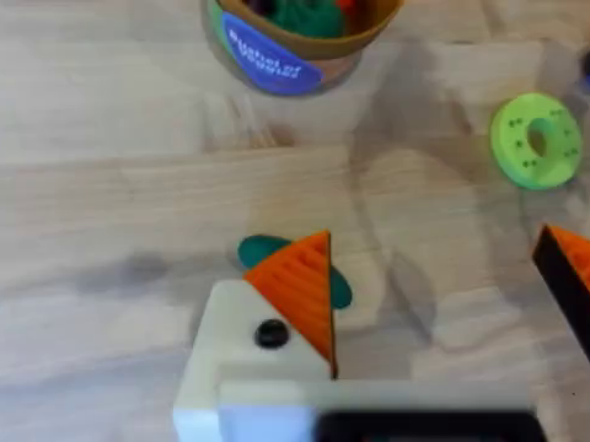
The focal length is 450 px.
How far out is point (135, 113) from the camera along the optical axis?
1.106ft

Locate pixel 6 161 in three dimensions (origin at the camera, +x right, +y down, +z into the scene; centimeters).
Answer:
(-19.1, -4.0, 31.3)

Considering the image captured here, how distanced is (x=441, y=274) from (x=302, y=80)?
191 mm

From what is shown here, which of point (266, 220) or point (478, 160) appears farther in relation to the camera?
point (478, 160)

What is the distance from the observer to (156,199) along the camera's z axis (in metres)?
0.329

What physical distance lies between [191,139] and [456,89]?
0.240 meters

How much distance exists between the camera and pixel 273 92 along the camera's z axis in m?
0.362

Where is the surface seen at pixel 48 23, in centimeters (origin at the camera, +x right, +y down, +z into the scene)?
(-17.6, -14.2, 33.7)

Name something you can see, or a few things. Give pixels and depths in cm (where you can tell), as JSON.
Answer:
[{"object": "counter", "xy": [86, 184], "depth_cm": 32.1}, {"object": "vegetable", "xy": [262, 251]}]

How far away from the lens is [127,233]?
0.320 m

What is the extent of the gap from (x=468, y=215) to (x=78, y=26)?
0.341 meters

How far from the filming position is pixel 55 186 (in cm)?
31.6

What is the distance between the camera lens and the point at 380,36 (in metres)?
0.394

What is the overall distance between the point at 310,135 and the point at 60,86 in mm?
182

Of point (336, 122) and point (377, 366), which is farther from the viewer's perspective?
point (336, 122)

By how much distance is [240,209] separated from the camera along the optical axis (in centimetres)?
34.0

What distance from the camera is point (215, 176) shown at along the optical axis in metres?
0.340

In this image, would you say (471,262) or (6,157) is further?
(471,262)
